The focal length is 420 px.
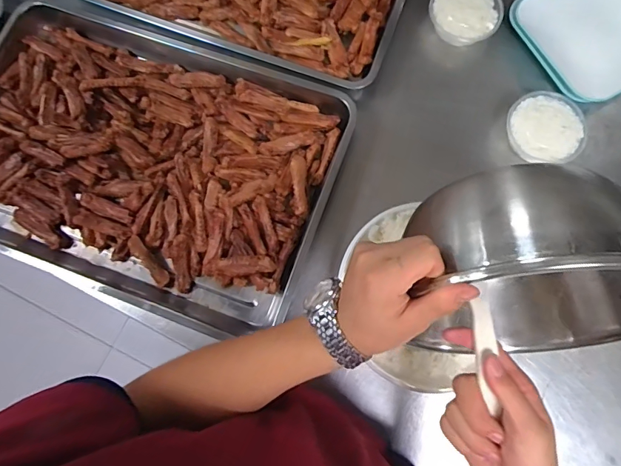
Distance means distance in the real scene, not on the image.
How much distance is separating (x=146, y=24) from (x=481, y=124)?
594 millimetres

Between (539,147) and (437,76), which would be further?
(437,76)

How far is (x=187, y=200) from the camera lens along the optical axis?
63.6cm

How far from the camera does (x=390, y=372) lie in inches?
21.95

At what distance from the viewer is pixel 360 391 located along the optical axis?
0.60 meters

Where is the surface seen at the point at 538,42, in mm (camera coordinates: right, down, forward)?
(376, -314, 651)

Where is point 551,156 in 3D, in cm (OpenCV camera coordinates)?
(36.1, -11.5, 60.7)

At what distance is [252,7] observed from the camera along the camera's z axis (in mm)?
682

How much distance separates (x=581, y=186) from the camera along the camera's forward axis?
0.39m

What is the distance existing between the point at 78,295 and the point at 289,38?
1.05 meters

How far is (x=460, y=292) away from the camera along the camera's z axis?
292 mm

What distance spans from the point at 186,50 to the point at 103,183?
0.874 feet

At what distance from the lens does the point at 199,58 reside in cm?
71.1

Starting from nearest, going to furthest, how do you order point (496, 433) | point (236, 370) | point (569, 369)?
1. point (496, 433)
2. point (236, 370)
3. point (569, 369)

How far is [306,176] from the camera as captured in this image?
627mm

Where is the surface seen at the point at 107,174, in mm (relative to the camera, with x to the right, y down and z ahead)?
(-310, -92, 646)

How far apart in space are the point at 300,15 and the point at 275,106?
17.1 cm

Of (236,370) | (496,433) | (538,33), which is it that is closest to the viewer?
(496,433)

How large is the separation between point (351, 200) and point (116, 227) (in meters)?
0.36

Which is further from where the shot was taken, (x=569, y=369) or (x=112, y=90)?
(x=112, y=90)

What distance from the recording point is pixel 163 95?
2.153 ft

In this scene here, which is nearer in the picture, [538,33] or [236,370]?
[236,370]

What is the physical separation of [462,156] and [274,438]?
0.50 metres
